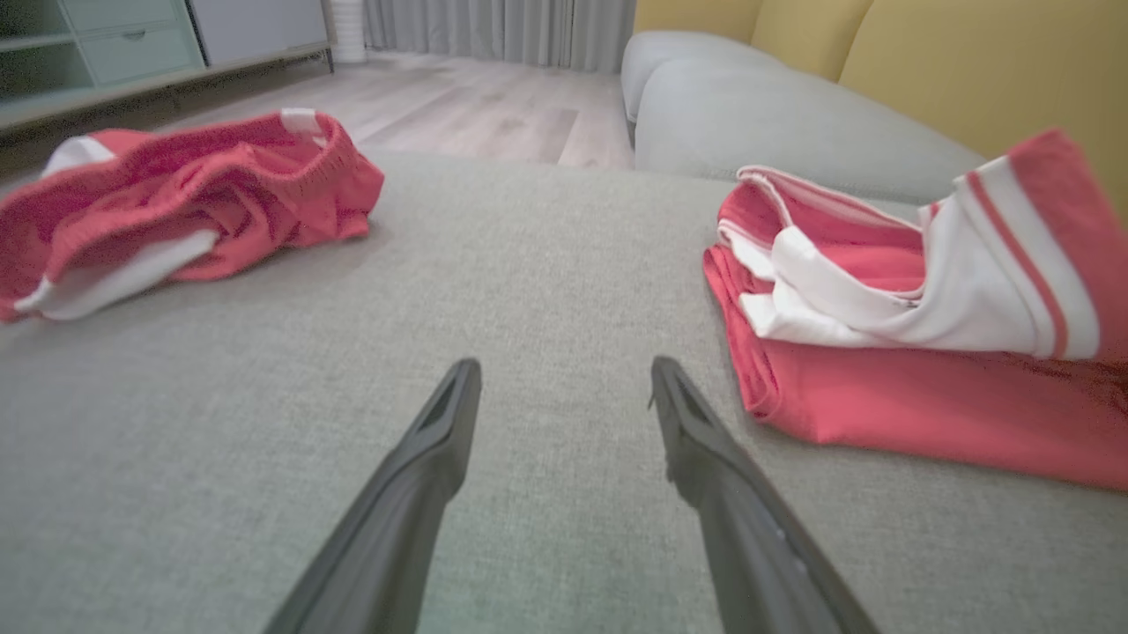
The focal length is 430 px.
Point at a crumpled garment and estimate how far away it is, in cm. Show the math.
Pixel: (176, 202)
Edge pixels: (160, 134), (200, 281)
Size in the image = √((200 - 160)² + (281 - 134)²) = 152 px
Real size ≈ 7.5 cm
Distance from the camera = focal length × real size / size in the image = 430 × 7.5 / 152 = 21.2 cm
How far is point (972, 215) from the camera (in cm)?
14.9
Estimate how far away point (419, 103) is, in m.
2.041
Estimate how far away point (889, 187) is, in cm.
56.2
